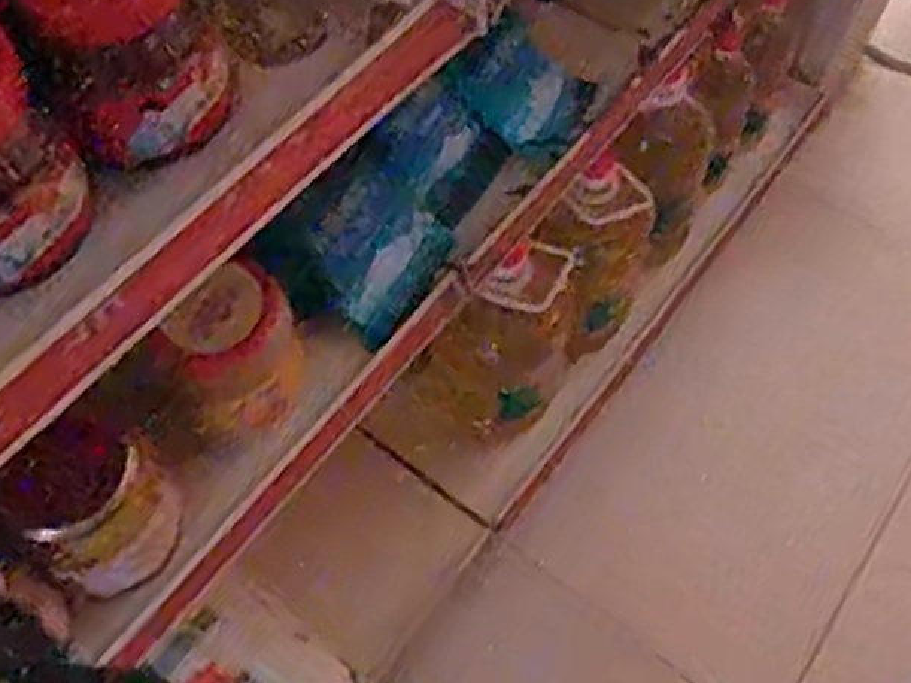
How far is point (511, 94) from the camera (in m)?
0.89
